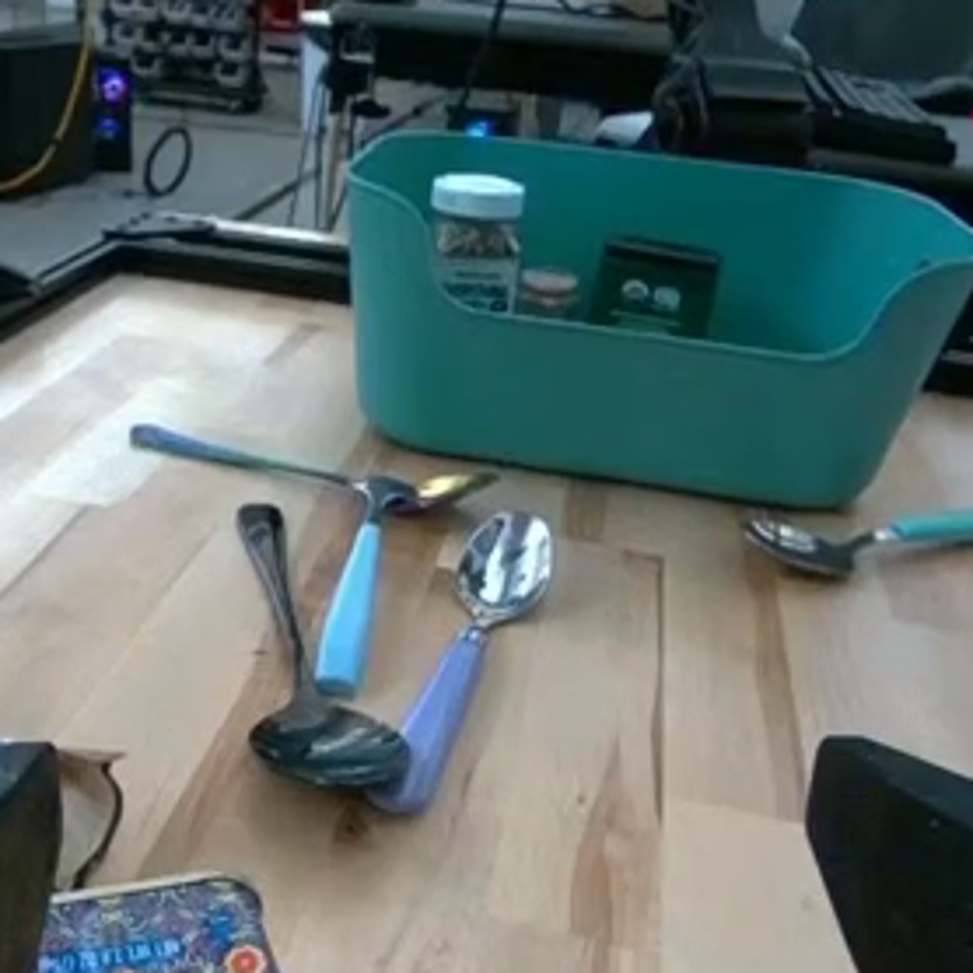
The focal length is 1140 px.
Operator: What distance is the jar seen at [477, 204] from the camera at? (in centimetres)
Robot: It's roughly 54.6 centimetres from the lens.
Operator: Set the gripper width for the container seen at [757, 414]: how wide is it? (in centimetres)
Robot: 24.7 centimetres, roughly.
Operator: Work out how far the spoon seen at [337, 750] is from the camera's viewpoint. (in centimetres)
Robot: It's roughly 31.5 centimetres from the lens.
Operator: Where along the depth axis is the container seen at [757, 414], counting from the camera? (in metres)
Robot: 0.482 metres.
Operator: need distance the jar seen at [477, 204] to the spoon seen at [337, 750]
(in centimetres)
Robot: They're about 33.3 centimetres apart.
